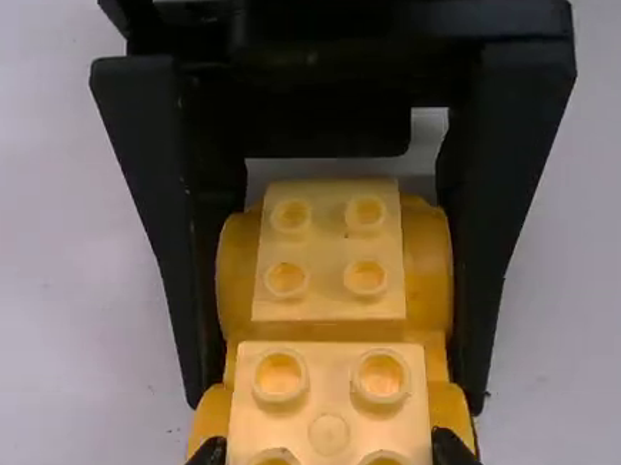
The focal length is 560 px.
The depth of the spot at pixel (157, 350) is 157 millimeters.
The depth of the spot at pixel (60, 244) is 184 millimeters.
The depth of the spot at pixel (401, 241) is 122 millimeters.
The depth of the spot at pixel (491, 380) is 143 millimeters.
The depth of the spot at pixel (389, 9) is 114 millimeters.
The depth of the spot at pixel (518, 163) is 112 millimeters.
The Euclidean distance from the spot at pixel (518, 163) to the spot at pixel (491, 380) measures 61 millimeters.
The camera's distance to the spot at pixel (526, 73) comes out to 108 millimeters.
